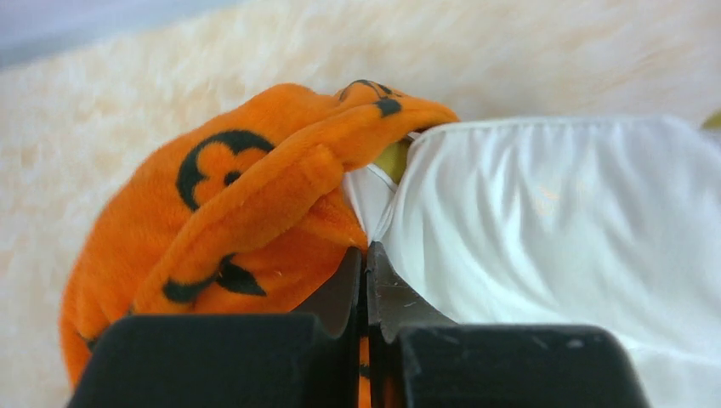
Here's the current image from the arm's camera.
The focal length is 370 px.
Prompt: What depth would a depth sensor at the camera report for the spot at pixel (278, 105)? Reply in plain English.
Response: In this image, the depth of the spot at pixel (278, 105) is roughly 0.154 m.

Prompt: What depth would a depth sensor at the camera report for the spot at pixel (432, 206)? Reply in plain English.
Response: In this image, the depth of the spot at pixel (432, 206) is roughly 0.186 m.

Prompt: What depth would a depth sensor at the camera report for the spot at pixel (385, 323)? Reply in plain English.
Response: In this image, the depth of the spot at pixel (385, 323) is roughly 0.071 m.

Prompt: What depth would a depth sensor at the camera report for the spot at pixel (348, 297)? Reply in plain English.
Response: In this image, the depth of the spot at pixel (348, 297) is roughly 0.089 m.

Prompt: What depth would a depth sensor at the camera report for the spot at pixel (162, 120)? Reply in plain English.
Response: In this image, the depth of the spot at pixel (162, 120) is roughly 0.353 m.

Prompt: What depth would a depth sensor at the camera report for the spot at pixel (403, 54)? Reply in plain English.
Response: In this image, the depth of the spot at pixel (403, 54) is roughly 0.362 m.

